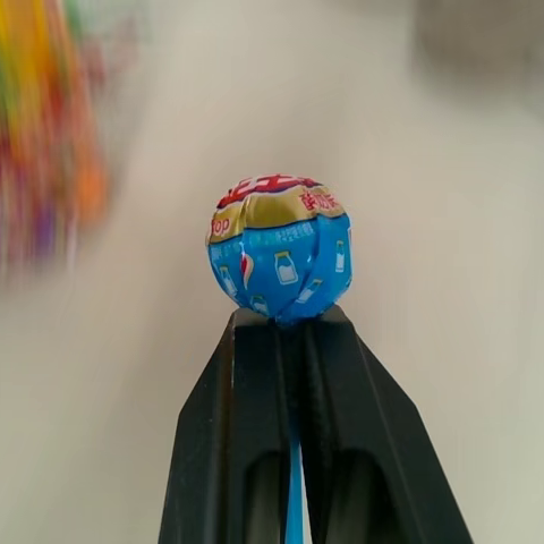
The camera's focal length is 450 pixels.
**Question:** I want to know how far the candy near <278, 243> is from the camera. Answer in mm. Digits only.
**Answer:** 75

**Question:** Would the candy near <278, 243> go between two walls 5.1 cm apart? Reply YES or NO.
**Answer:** YES

